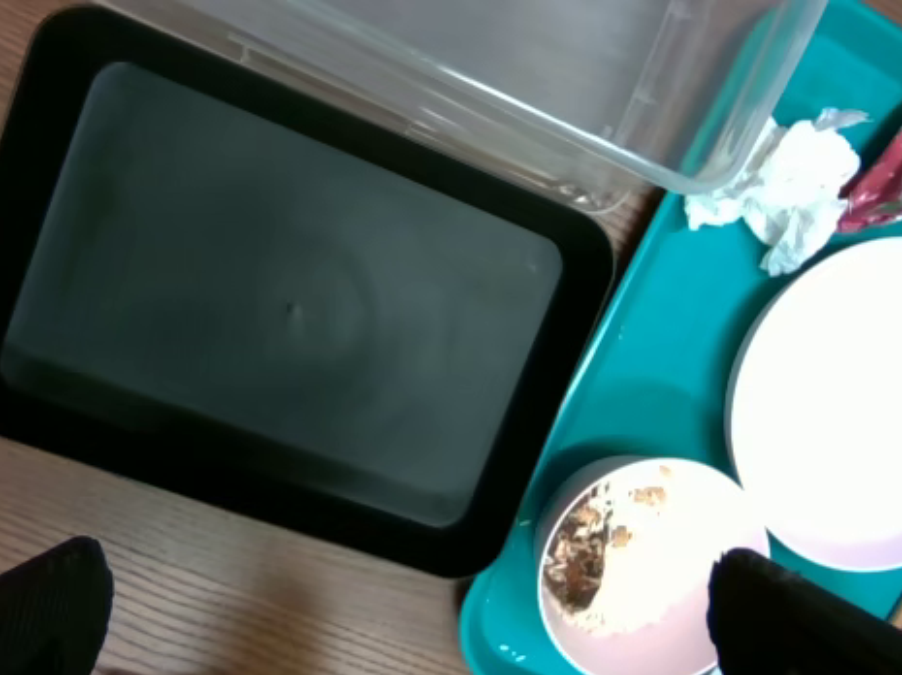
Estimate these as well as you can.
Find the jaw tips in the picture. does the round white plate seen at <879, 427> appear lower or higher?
In the picture, the round white plate seen at <879, 427> appears higher than the jaw tips.
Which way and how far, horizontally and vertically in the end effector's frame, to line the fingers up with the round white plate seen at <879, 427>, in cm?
The gripper should go 27.0cm right and 12.6cm down.
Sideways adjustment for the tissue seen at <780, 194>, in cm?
Roughly 18.4cm right.
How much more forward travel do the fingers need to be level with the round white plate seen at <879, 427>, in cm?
23.5cm from the fingertips.
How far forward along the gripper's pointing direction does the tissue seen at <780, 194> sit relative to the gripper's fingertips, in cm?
24.7cm more.
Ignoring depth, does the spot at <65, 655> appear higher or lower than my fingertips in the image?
In the image, the spot at <65, 655> appears lower than the fingertips.
